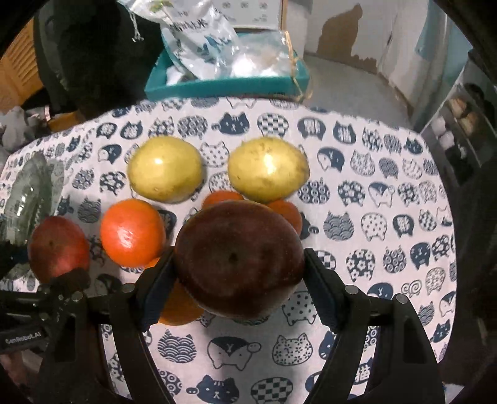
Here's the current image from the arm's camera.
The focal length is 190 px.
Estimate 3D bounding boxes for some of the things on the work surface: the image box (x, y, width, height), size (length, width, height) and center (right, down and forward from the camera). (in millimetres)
- yellow potato: [127, 136, 76, 67]; [70, 56, 53]; [-81, -28, 180] mm

